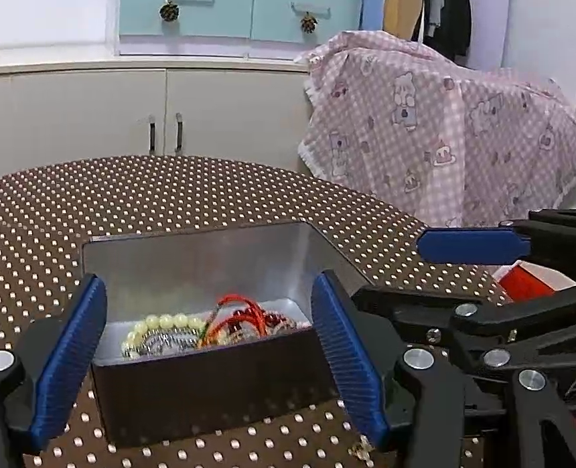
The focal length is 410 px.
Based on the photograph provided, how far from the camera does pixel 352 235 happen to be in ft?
1.305

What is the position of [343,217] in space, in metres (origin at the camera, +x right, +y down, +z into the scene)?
(0.057, -0.016, 0.427)

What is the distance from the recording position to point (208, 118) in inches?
40.02

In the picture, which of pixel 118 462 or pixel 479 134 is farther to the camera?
pixel 479 134

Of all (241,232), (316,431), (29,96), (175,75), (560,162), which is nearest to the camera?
(316,431)

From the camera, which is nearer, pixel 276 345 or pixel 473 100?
pixel 276 345

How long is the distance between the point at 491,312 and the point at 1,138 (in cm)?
101.7

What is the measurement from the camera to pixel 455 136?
79.6 cm

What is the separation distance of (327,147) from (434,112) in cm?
39.1

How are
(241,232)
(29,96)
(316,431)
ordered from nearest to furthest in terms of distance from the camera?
(316,431) → (241,232) → (29,96)

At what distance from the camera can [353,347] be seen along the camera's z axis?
9.0 centimetres

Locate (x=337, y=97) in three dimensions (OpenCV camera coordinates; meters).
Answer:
(0.145, -0.369, 1.094)

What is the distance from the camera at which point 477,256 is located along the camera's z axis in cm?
19.1

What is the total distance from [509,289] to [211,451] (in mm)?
1128

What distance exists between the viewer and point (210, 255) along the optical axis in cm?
24.7

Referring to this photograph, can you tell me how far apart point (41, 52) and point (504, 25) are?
5.125 feet

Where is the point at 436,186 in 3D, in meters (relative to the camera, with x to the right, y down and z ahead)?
(0.314, -0.090, 0.829)

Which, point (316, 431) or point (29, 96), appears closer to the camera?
point (316, 431)

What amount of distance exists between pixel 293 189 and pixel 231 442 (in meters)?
0.325

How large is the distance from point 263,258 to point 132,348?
0.100m

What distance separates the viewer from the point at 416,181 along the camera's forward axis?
0.899m

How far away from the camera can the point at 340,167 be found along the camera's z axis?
116.2 centimetres

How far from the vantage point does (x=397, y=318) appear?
13.4cm
